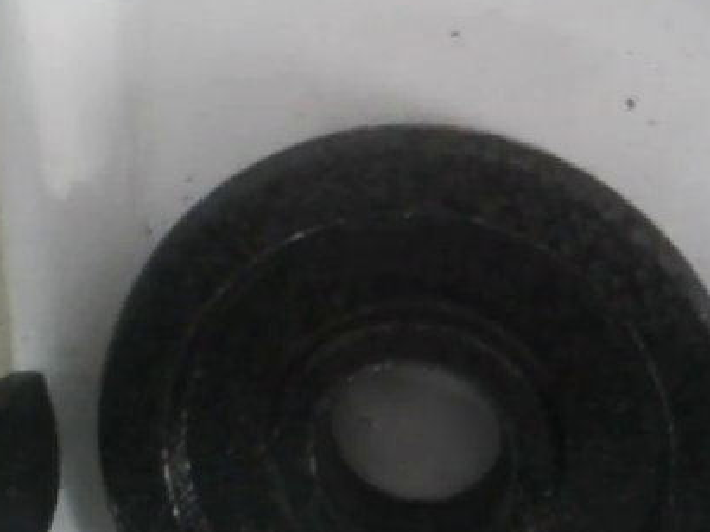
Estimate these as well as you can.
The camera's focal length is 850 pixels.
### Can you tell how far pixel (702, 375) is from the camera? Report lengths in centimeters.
~10.7 centimeters.

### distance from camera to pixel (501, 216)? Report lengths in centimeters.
~10.4 centimeters.

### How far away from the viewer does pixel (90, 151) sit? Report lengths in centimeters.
~12.5 centimeters.

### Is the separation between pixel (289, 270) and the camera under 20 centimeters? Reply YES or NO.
YES.

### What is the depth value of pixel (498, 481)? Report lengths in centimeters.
~11.5 centimeters.

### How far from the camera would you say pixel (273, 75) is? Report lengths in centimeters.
~12.1 centimeters.

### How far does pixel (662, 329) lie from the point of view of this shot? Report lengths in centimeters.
~10.6 centimeters.

